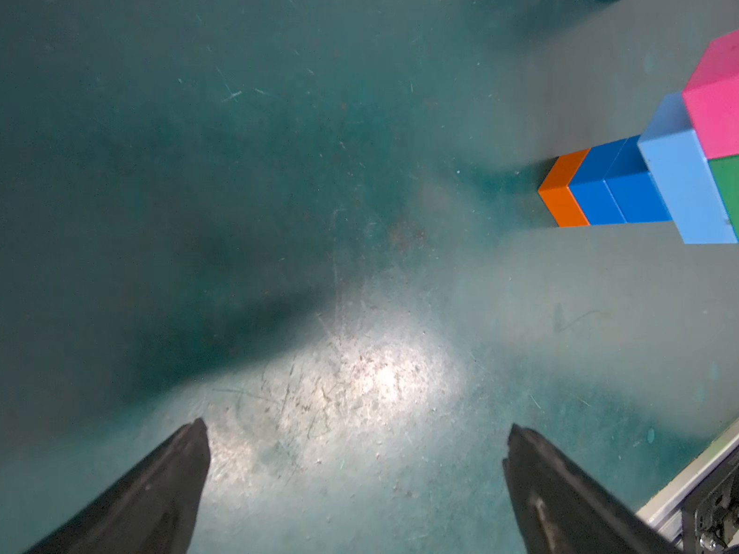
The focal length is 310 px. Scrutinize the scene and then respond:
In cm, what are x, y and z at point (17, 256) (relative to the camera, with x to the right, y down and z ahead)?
(-11.5, -0.6, 9.8)

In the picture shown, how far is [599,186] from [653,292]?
5.97 inches

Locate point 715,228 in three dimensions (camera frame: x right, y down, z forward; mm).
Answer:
(150, -20, 141)

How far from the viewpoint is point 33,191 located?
0.099m

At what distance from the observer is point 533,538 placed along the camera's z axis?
0.293ft

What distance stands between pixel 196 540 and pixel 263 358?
0.072 metres

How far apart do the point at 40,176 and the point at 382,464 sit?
177 mm

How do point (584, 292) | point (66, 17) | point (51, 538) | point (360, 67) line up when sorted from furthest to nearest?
point (584, 292) > point (360, 67) > point (66, 17) > point (51, 538)

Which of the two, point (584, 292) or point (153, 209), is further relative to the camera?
point (584, 292)

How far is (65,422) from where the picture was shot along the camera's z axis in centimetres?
10.6

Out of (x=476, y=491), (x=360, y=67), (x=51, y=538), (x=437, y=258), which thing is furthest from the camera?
(x=476, y=491)

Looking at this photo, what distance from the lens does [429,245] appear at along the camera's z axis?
0.541 ft

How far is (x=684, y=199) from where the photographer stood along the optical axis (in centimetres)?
14.1

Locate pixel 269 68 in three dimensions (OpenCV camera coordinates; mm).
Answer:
(-41, -81, 127)

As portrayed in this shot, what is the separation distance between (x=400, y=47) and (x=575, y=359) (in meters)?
0.214

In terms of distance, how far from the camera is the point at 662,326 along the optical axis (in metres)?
0.268

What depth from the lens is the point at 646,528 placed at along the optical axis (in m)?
0.064

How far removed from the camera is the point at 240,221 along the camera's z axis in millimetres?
126

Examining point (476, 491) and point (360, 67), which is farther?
point (476, 491)

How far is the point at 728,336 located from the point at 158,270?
1.579 ft

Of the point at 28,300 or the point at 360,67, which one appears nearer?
the point at 28,300

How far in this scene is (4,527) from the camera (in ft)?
0.333

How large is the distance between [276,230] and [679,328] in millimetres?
345
